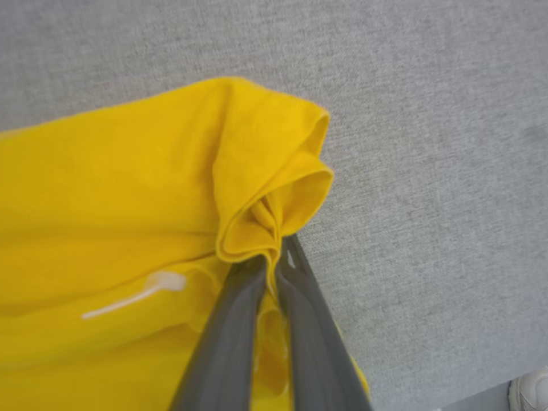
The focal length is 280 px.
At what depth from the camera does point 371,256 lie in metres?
0.121

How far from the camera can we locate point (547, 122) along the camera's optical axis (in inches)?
5.03

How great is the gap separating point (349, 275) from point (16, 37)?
0.158 meters

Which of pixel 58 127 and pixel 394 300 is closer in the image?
pixel 58 127

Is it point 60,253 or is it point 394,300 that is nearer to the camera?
point 60,253

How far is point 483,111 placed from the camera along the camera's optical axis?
12.3cm

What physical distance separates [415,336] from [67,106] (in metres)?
0.171

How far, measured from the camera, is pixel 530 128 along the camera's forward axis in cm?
12.7

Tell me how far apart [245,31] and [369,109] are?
0.057m

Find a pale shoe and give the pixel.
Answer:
(539, 390)

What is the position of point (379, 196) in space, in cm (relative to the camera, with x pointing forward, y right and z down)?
(11.8, 4.4, -0.4)

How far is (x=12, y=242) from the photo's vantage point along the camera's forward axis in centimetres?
9.3

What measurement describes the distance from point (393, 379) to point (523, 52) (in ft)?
0.519

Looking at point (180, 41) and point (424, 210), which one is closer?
point (180, 41)

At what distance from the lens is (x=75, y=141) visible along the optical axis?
0.094 m

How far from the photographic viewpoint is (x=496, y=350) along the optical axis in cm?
13.5

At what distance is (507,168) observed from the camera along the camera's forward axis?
127mm

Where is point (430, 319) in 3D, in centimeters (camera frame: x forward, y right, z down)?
(12.8, 7.0, 5.1)
